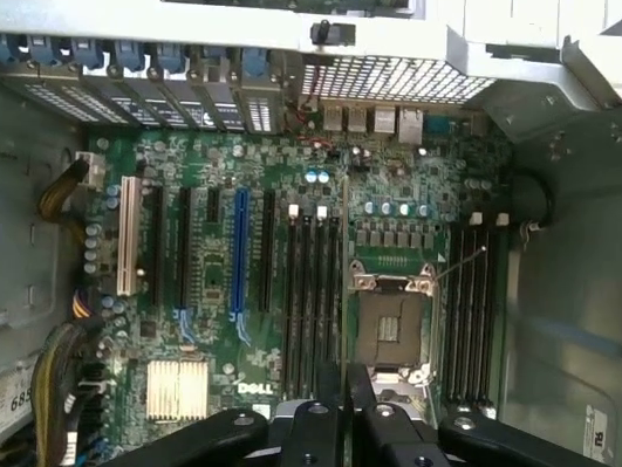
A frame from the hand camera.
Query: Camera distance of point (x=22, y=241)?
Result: 0.273 m.
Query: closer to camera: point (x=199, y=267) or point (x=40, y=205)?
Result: Point (x=40, y=205).
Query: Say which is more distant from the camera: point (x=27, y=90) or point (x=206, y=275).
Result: Point (x=206, y=275).
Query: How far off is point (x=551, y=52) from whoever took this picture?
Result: 0.225 m.
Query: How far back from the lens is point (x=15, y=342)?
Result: 0.270 m.
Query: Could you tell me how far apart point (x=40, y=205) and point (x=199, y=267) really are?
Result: 0.115 m.
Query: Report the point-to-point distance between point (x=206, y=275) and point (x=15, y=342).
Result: 0.130 m.
